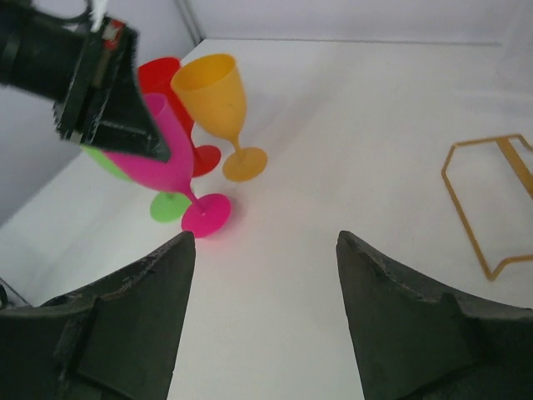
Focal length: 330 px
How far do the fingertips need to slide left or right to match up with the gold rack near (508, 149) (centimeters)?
27.5 cm right

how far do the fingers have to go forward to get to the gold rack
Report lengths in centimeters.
about 19.2 cm

